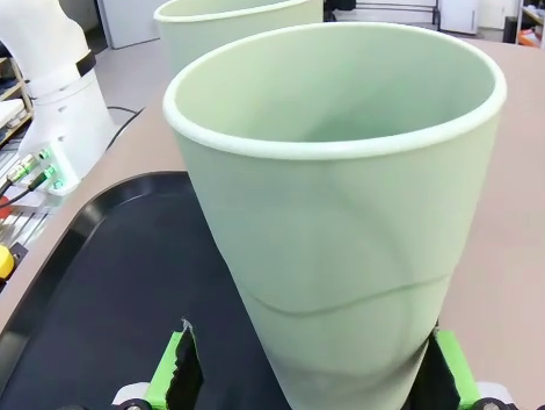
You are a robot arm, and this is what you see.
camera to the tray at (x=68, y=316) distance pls 25.3 centimetres
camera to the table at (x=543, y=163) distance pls 32.1 centimetres
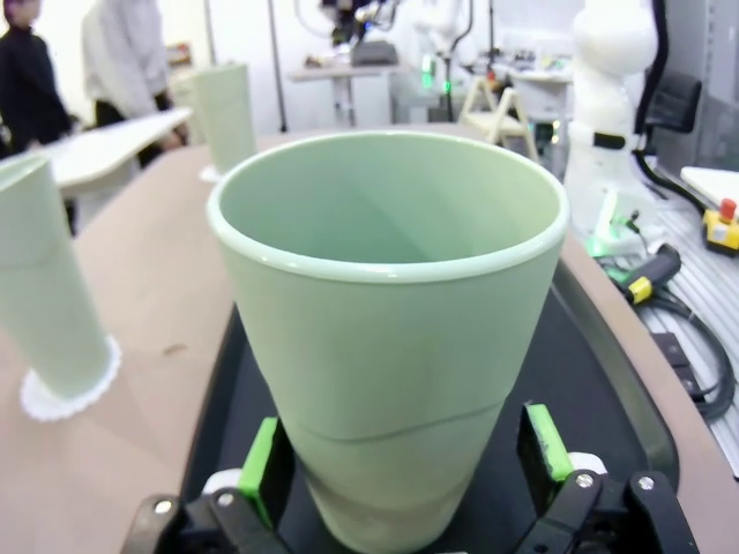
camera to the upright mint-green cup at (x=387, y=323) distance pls 7.0 centimetres
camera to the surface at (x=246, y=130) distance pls 55.3 centimetres
